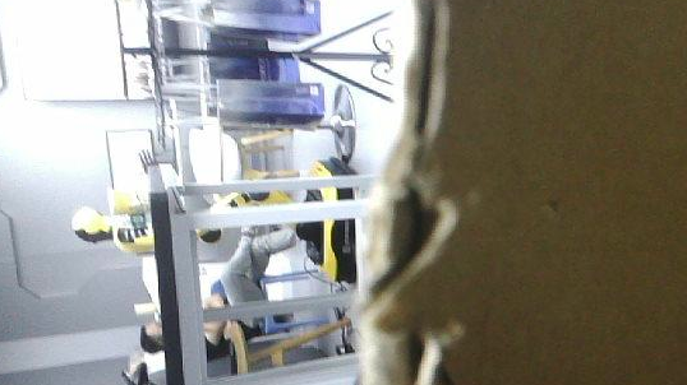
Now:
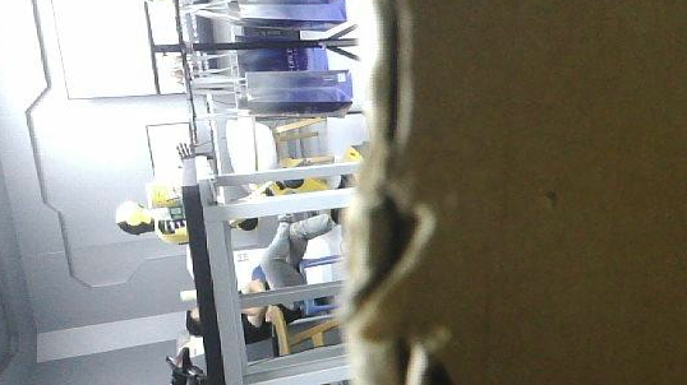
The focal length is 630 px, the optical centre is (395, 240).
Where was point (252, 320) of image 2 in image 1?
[209, 337]
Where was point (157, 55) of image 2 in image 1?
[127, 58]
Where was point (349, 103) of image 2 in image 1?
[320, 117]
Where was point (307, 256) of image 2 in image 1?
[268, 272]
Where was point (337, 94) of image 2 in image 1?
[310, 107]
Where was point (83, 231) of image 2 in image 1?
[35, 239]
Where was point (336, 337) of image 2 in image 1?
[297, 355]
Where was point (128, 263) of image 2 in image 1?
[81, 273]
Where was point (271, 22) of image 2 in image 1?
[244, 31]
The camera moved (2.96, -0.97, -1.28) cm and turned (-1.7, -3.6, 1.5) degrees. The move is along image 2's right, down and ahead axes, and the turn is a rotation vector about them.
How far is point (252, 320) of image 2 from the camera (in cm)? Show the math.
Match in image 1: (209, 337)
Lens distortion: small
Corrected for the turn = (209, 337) rotated by (1.7, 3.6, -1.5) degrees = (254, 321)
Shift in x = 254 - 252 = 2 px, too small to triangulate
Estimated depth ~ 333.8 cm
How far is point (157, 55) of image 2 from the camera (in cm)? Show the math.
Match in image 1: (127, 58)
Lens distortion: small
Corrected for the turn = (127, 58) rotated by (1.7, 3.6, -1.5) degrees = (166, 49)
Shift in x = 166 - 157 = 9 px, too small to triangulate
Estimated depth ~ 203.0 cm
